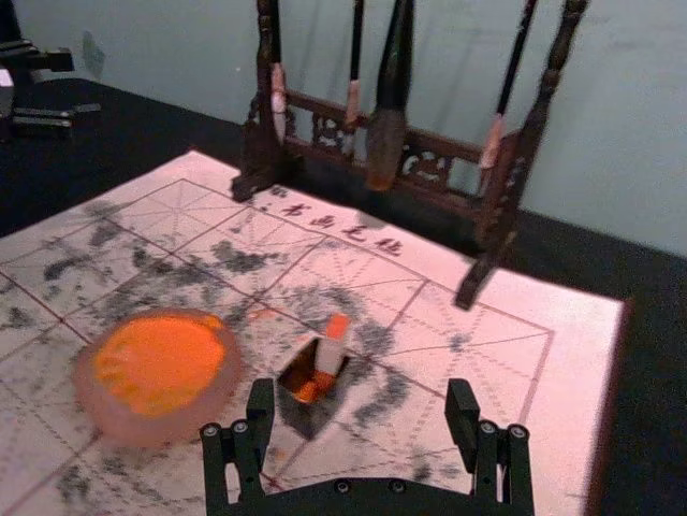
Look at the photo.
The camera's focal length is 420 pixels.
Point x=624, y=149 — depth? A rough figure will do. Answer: Approx. 372 mm
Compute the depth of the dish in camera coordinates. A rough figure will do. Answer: Approx. 249 mm
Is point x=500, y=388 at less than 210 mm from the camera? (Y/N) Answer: N
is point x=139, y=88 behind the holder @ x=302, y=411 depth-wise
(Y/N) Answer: Y
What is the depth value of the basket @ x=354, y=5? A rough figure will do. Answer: I can't find the basket in this picture.
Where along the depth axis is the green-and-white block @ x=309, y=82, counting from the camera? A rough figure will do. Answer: This photo doesn't show any green-and-white block.
